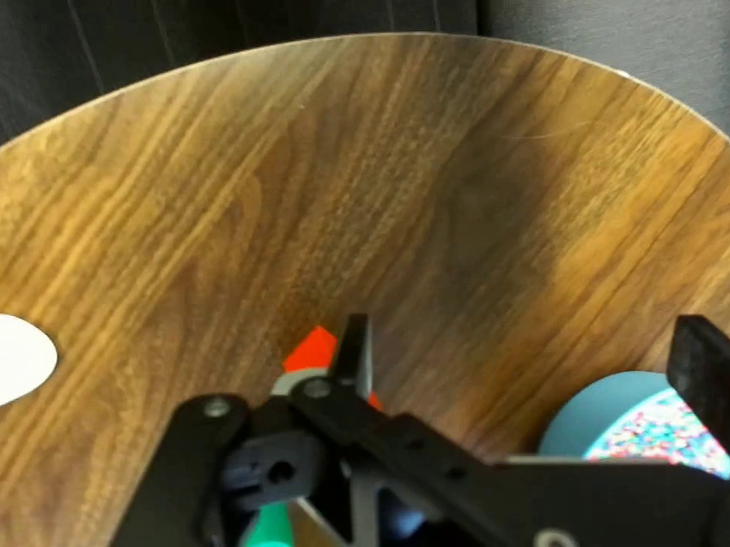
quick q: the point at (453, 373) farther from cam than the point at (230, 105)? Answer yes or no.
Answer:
yes
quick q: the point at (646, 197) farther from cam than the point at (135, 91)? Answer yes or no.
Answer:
yes
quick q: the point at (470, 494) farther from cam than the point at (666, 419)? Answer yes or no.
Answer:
no
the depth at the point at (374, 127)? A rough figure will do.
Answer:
28 centimeters
